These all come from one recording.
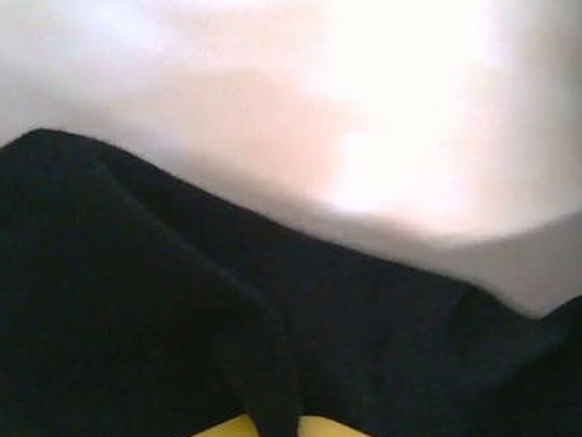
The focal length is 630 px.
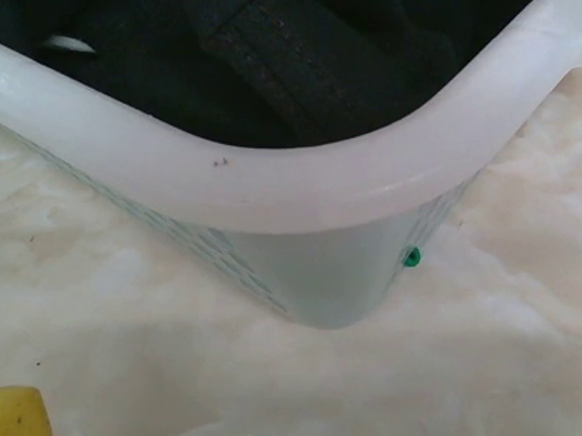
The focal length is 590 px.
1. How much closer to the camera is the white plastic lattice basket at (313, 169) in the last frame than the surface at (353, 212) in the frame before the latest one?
5.9 cm
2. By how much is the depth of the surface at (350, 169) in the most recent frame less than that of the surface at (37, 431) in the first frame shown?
3.5 cm
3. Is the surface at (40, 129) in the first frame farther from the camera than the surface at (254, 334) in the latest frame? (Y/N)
N
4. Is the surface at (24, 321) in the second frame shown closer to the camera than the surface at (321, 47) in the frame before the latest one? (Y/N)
N
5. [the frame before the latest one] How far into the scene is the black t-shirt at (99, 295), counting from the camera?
around 12.4 cm
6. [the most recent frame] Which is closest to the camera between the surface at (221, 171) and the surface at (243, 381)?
the surface at (221, 171)
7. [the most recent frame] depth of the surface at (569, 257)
around 18.7 cm
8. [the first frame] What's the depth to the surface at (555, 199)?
around 15.9 cm
